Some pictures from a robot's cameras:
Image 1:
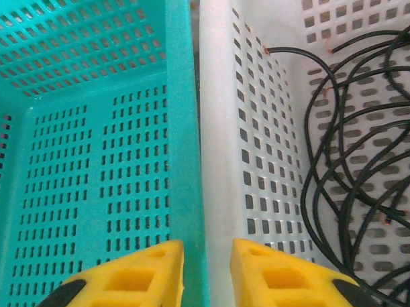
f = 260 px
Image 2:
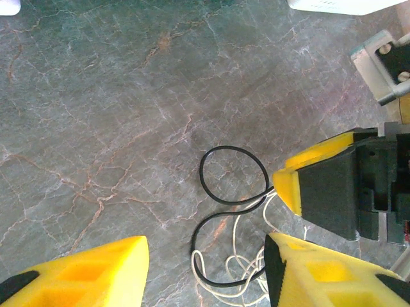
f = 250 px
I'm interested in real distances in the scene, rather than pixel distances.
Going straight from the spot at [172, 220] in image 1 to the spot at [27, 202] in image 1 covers 22.6cm.
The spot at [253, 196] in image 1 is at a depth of 11.9cm.
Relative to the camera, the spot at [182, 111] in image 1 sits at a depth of 11.0cm.
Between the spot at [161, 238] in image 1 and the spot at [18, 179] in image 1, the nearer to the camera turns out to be the spot at [161, 238] in image 1.
